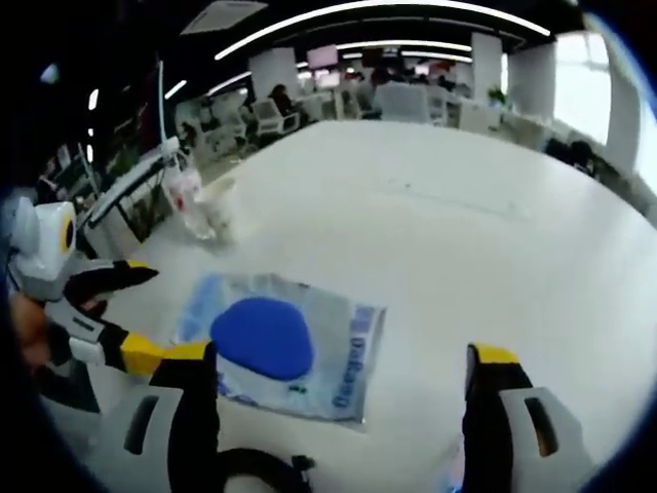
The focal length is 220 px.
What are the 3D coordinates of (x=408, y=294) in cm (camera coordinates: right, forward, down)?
(6.9, 20.7, 4.4)

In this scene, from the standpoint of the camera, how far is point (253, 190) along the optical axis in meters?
0.42

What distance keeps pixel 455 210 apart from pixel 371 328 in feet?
0.78

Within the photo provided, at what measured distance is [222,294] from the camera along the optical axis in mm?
220

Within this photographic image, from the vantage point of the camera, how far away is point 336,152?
527mm

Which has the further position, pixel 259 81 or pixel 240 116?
pixel 259 81

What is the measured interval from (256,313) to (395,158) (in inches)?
16.96

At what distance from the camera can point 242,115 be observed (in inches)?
108.33

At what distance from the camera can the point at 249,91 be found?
357.3 centimetres

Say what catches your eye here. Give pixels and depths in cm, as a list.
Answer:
- packet (277,344): 17.0 cm
- cups (200,211): 25.9 cm

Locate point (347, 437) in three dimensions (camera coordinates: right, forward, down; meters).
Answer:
(0.007, 0.118, 0.140)

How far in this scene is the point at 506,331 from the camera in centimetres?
15.4

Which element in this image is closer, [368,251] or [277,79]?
[368,251]

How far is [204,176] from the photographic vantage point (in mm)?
2917

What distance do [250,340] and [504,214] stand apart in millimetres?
391

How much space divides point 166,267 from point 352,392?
345 millimetres

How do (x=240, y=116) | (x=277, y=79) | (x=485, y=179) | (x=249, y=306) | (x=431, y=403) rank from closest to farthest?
1. (x=431, y=403)
2. (x=249, y=306)
3. (x=485, y=179)
4. (x=240, y=116)
5. (x=277, y=79)

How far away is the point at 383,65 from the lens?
2.12m
